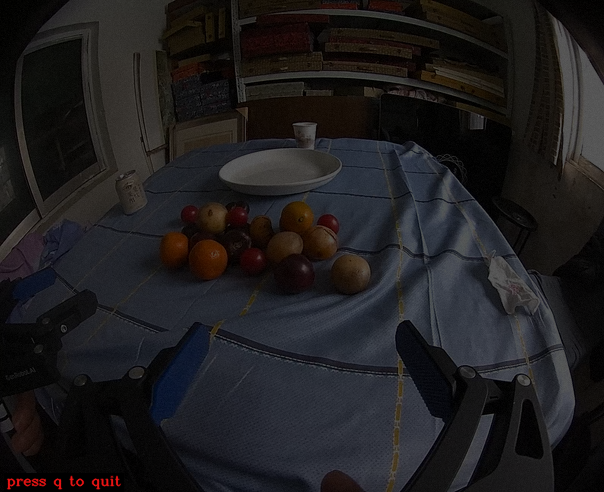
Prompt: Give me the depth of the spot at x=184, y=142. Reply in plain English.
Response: I'd say 1.408 meters.

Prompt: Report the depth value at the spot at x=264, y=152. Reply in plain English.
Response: That's 0.548 meters.

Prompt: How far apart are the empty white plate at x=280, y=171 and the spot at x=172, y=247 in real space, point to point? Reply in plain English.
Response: 0.331 meters

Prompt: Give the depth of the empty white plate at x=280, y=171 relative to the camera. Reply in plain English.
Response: Estimated at 0.506 meters.

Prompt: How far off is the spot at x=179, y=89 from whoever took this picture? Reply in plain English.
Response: That's 1.278 meters.

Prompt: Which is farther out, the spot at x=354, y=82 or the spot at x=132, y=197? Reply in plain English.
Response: The spot at x=354, y=82 is farther.

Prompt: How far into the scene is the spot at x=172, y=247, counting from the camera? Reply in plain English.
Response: I'd say 0.255 meters.

